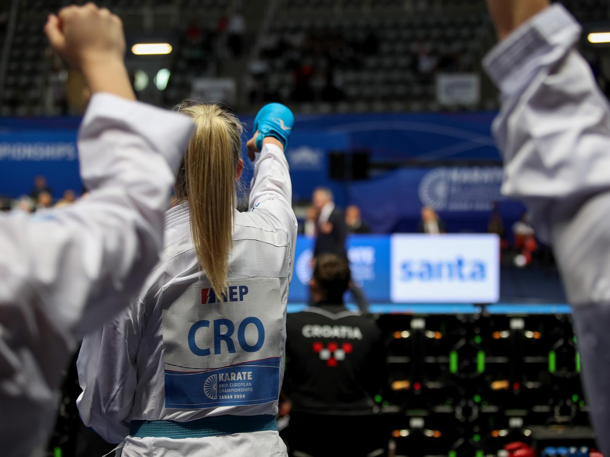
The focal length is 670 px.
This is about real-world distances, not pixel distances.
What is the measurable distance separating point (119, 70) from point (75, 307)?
42cm

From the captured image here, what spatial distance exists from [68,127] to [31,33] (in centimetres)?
704

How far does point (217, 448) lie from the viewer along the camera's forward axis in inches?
68.4

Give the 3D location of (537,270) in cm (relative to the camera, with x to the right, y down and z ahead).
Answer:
(527, 96, 1523)

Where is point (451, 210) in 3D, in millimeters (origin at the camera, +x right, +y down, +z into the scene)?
(3588, -452, 16441)

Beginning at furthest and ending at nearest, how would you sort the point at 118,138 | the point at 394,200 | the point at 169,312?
the point at 394,200 > the point at 169,312 > the point at 118,138

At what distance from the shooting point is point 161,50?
7519mm

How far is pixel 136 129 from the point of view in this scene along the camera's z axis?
1.00 m

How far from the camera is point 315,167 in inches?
634

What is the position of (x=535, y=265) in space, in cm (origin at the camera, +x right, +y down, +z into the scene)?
(523, 84, 1526)

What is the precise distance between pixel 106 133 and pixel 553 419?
4.52 meters

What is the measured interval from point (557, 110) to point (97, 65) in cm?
70

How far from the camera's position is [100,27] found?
107 cm

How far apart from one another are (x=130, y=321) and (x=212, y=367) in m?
0.25

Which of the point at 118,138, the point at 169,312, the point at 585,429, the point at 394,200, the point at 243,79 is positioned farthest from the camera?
the point at 243,79

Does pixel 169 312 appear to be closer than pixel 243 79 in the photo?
Yes

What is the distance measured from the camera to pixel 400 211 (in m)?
16.5

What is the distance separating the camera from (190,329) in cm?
180

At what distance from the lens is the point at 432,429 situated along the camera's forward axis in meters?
4.77

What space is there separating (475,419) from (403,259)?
21.1 feet

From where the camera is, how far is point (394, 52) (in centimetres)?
2047

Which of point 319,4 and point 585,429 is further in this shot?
point 319,4

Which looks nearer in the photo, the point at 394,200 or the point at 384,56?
the point at 394,200
